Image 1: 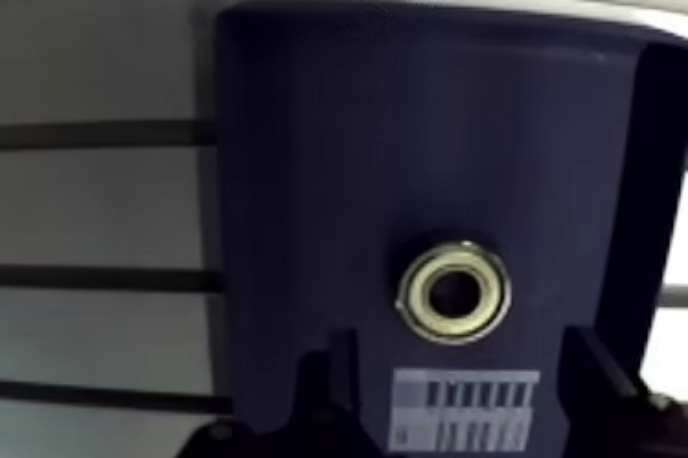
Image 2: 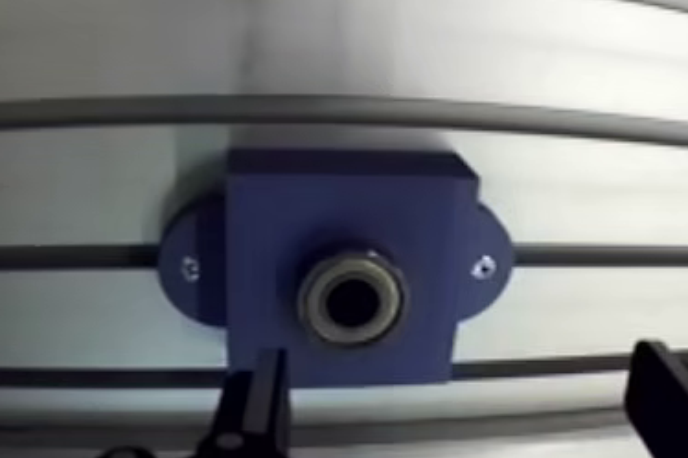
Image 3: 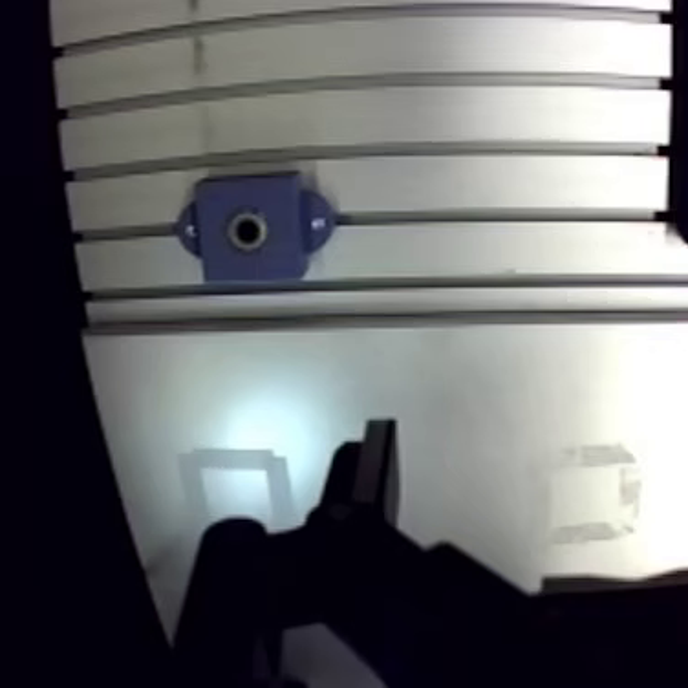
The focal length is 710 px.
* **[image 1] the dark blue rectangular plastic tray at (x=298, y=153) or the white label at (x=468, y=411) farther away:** The white label.
